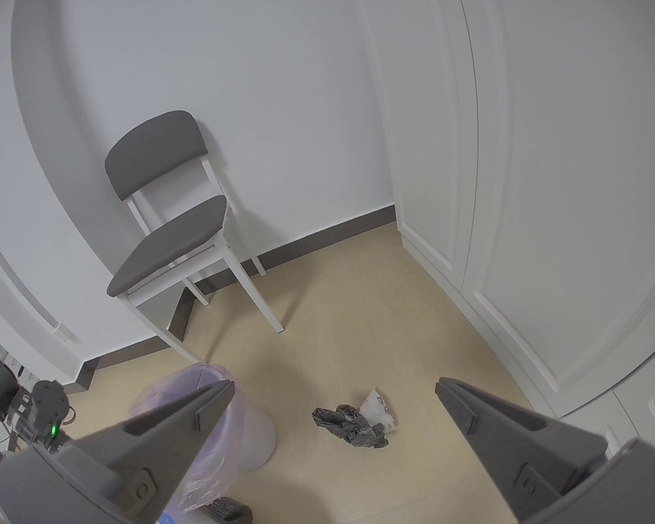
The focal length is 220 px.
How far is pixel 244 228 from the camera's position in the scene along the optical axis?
3.058ft

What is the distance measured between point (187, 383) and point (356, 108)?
104.7cm

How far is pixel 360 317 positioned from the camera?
70.1cm

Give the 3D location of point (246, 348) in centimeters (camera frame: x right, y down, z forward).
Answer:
(-29.3, 30.7, 72.3)

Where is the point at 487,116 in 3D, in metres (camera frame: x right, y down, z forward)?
(0.255, -0.240, 0.264)

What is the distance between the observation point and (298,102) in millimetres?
707

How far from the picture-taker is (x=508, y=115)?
225 mm

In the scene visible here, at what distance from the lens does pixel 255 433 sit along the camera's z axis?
0.371 metres

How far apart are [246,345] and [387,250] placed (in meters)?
0.692

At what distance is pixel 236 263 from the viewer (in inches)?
21.94

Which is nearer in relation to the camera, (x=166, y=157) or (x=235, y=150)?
(x=166, y=157)

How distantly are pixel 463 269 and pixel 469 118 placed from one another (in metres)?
0.359

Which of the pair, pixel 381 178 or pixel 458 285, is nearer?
pixel 458 285

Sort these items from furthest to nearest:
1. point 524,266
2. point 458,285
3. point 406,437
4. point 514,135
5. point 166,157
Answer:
point 166,157, point 458,285, point 406,437, point 524,266, point 514,135

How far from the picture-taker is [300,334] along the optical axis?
0.713 m

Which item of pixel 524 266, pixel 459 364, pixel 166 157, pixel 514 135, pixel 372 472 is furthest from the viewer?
pixel 166 157

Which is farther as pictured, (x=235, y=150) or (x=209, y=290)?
(x=209, y=290)

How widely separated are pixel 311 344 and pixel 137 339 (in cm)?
82.6

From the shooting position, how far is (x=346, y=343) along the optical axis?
64.0cm

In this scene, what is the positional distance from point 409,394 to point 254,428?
378mm

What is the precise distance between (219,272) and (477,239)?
1050 millimetres

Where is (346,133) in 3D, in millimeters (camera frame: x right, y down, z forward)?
(76, -521, 813)

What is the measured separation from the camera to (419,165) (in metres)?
0.538
